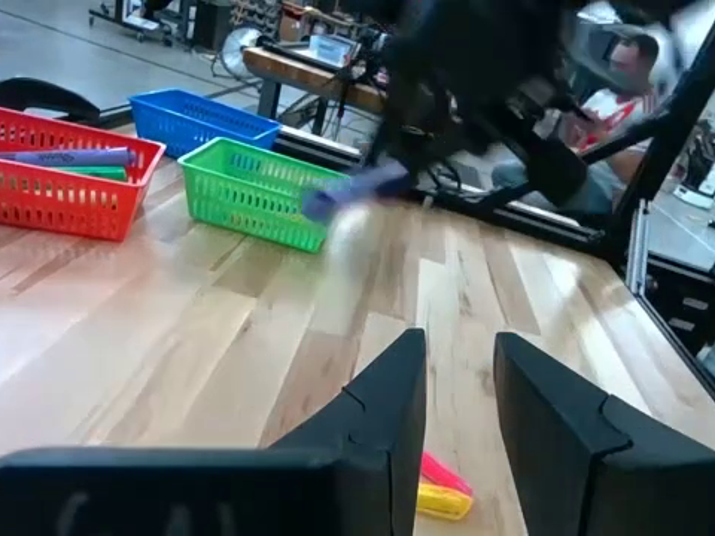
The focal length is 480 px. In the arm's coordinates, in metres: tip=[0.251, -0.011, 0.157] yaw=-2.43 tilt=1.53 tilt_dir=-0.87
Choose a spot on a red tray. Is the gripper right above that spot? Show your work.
Red tray: at (6, 192)
Where the gripper would land: below the image
Error right in the image ≈ -0.296 m
Error up in the image ≈ 0.250 m
Image right, in the arm's axes = (cos(yaw), sin(yaw)) = (cos(-2.43), sin(-2.43)) = (-0.757, -0.653)
Image up, in the arm's axes = (-sin(yaw), cos(yaw)) = (0.653, -0.757)
Move = error right · image right + error up · image up = -0.296 · (-0.757, -0.653) + 0.250 · (0.653, -0.757) = (0.387, 0.004) m
New position = tip + move = (0.251, -0.011) + (0.387, 0.004) = (0.638, -0.007) m
Length of the move = √(0.387² + 0.004²) = 0.387 m
Lined up (within 0.02 m)? 0.387 ≥ 0.02, so no
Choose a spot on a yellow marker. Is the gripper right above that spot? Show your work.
Yellow marker: at (446, 503)
Where the gripper would land: below the image
Error right in the image ≈ 0.051 m
Error up in the image ≈ 0.105 m
Image right, in the arm's axes = (cos(yaw), sin(yaw)) = (cos(-2.43), sin(-2.43)) = (-0.757, -0.653)
Image up, in the arm's axes = (-sin(yaw), cos(yaw)) = (0.653, -0.757)
Move = error right · image right + error up · image up = 0.051 · (-0.757, -0.653) + 0.105 · (0.653, -0.757) = (0.030, -0.113) m
New position = tip + move = (0.251, -0.011) + (0.030, -0.113) = (0.281, -0.124) m
Length of the move = √(0.030² + (-0.113)²) = 0.117 m
Lined up (within 0.02 m)? 0.117 ≥ 0.02, so no
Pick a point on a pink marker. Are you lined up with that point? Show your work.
Pink marker: at (437, 471)
Where the gripper would land: below the image
Error right in the image ≈ 0.046 m
Error up in the image ≈ 0.128 m
Image right, in the arm's axes = (cos(yaw), sin(yaw)) = (cos(-2.43), sin(-2.43)) = (-0.757, -0.653)
Image up, in the arm's axes = (-sin(yaw), cos(yaw)) = (0.653, -0.757)
Move = error right · image right + error up · image up = 0.046 · (-0.757, -0.653) + 0.128 · (0.653, -0.757) = (0.049, -0.127) m
New position = tip + move = (0.251, -0.011) + (0.049, -0.127) = (0.300, -0.138) m
Length of the move = √(0.049² + (-0.127)²) = 0.136 m
Lined up (within 0.02 m)? 0.136 ≥ 0.02, so no
